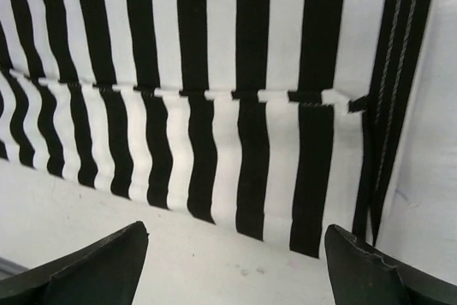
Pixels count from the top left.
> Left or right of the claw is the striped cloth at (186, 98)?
left
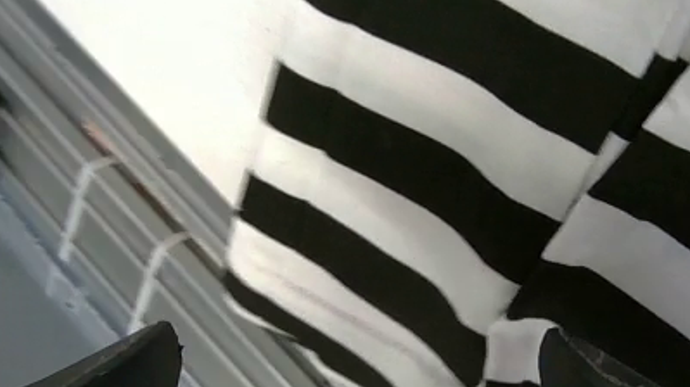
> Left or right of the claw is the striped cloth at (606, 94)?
right
